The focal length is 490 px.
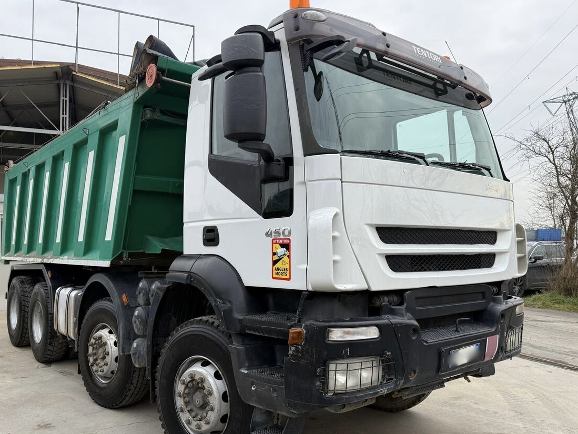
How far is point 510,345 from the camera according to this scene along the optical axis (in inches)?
139

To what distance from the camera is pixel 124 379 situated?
440 cm

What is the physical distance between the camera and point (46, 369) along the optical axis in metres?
6.32

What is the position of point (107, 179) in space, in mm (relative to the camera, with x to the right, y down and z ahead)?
(-1772, -369, 4773)

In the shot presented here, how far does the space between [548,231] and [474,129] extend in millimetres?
12998

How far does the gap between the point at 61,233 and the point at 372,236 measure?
4.44 metres

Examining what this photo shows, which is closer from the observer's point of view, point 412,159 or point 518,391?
point 412,159

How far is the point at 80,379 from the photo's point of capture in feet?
19.0

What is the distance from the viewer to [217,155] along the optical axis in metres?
3.45

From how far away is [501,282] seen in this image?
365cm

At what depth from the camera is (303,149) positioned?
2809mm

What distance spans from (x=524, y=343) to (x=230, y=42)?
24.1ft

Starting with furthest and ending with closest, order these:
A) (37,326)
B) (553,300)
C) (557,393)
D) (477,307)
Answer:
(553,300), (37,326), (557,393), (477,307)

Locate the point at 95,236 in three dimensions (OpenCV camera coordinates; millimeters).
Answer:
(-1957, 197, 4937)

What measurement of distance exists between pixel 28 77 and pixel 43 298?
8.97 m

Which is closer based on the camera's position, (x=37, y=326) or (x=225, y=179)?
(x=225, y=179)

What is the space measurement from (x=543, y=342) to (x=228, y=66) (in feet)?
24.8

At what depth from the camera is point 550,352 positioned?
7.38m

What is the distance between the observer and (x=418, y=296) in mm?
2980

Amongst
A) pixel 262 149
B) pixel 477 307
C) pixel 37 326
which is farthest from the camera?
pixel 37 326

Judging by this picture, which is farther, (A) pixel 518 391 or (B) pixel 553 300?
(B) pixel 553 300

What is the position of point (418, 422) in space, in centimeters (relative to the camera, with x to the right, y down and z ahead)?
(117, 187, 445)

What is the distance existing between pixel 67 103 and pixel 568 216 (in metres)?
13.7
